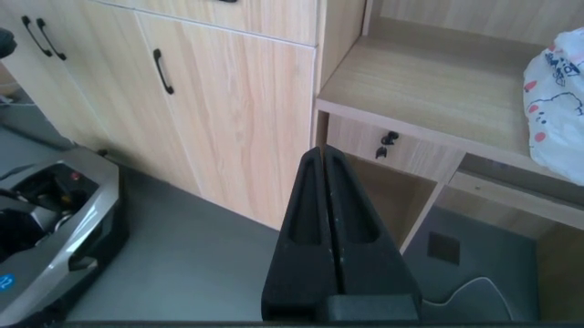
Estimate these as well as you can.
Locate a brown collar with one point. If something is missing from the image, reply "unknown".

unknown

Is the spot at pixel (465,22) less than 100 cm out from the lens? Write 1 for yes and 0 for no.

1

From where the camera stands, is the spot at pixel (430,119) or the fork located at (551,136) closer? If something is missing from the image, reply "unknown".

unknown

